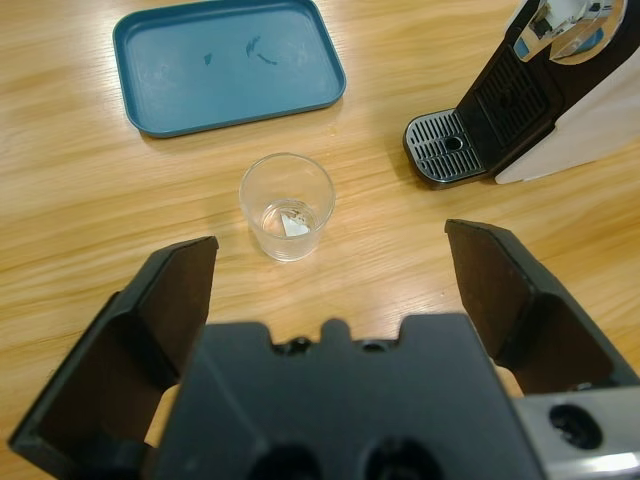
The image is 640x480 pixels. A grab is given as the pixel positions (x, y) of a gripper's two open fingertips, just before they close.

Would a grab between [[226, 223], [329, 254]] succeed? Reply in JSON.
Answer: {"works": false, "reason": "slips"}

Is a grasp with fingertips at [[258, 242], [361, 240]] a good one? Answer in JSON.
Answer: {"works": false, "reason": "finger_hits_object"}

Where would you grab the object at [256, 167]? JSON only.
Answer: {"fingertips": [[233, 206], [340, 209]]}

